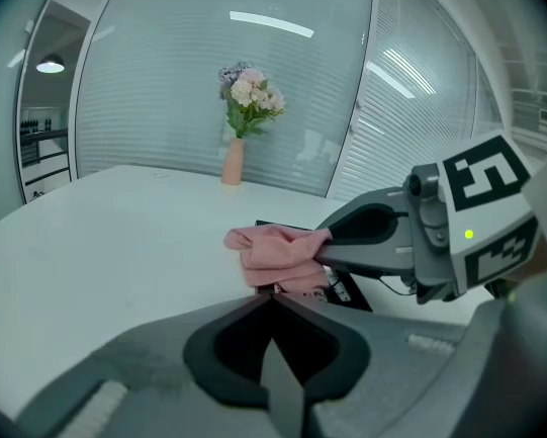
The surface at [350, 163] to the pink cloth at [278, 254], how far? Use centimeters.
The distance of the surface at [350, 163] from the pink cloth at [278, 254] is about 54.4 centimeters.
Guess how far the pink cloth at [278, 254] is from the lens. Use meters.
The pink cloth at [278, 254] is at a depth of 0.145 meters.
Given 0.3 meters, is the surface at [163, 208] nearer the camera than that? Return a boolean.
true
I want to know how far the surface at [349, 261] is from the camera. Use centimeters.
The range from the camera to the surface at [349, 261] is 12.6 centimeters.
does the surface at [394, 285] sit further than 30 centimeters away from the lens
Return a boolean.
false
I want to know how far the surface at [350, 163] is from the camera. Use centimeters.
In camera coordinates, the surface at [350, 163] has a depth of 53.3 centimeters.
